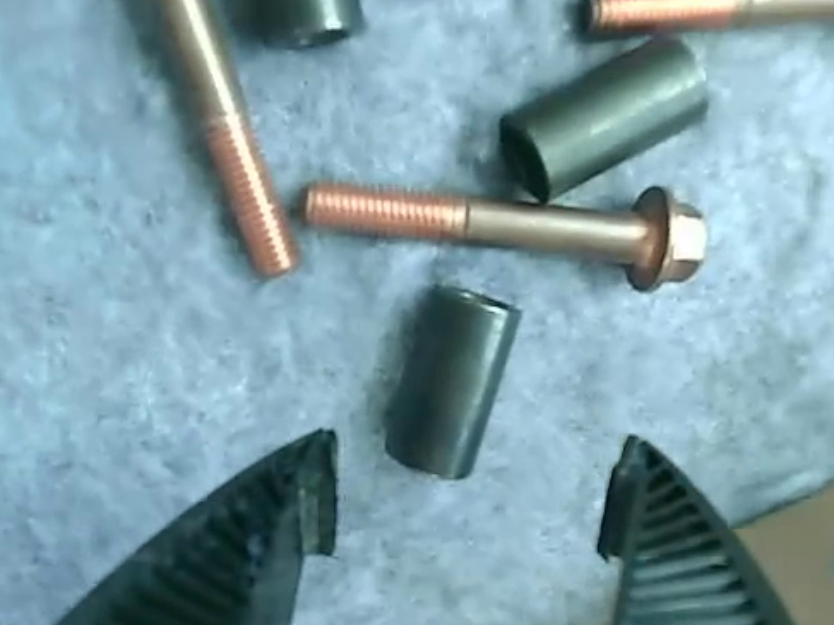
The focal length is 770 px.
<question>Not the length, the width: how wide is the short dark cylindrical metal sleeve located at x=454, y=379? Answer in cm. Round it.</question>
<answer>2 cm</answer>
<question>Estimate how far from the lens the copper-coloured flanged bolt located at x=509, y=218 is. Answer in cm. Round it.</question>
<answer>14 cm</answer>
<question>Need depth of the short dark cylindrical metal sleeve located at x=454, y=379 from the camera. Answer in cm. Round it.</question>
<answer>14 cm</answer>
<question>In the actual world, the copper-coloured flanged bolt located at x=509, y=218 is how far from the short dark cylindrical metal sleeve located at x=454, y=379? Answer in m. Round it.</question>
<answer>0.03 m</answer>
